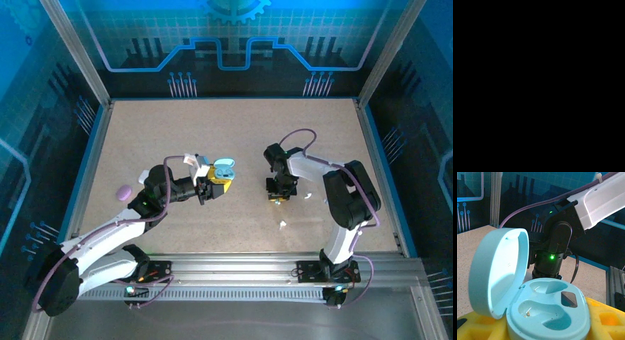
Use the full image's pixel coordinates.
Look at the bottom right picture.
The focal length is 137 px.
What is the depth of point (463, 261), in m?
0.485
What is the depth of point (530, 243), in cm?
24.2
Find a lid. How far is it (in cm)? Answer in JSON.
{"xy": [496, 277], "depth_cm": 7.1}
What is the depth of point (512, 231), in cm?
6.6
